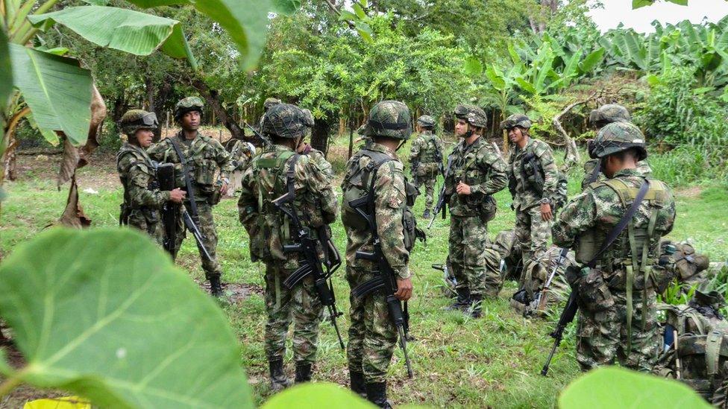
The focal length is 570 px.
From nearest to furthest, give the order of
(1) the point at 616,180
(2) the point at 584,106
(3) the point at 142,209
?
(1) the point at 616,180, (3) the point at 142,209, (2) the point at 584,106

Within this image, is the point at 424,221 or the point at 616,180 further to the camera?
the point at 424,221

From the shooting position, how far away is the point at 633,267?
316 cm

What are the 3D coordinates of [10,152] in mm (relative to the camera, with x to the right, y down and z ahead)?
(-1114, -164, 1808)

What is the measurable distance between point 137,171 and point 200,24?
17.0 feet

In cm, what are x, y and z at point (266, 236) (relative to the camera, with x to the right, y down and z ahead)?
(-62, 21, 368)

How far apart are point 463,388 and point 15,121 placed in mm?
3300

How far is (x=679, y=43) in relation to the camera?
1373 centimetres

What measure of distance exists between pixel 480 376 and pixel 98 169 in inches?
388

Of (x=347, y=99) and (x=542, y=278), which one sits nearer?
(x=542, y=278)

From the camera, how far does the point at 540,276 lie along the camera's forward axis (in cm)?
524

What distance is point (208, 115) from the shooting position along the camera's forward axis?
16750 mm

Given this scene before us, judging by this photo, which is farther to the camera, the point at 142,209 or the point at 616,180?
the point at 142,209

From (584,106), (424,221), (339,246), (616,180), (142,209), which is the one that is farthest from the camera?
(584,106)

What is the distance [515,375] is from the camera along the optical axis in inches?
161

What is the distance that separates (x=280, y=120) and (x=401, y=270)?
1215 millimetres

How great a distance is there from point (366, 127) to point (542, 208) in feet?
9.32

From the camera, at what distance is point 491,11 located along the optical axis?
11789mm

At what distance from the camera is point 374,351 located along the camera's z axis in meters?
3.40

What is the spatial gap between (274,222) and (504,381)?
195cm

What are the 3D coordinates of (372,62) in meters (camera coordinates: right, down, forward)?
(0.15, -2.52, 10.20)

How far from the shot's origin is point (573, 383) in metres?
0.30

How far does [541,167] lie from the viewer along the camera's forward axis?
5.88 m
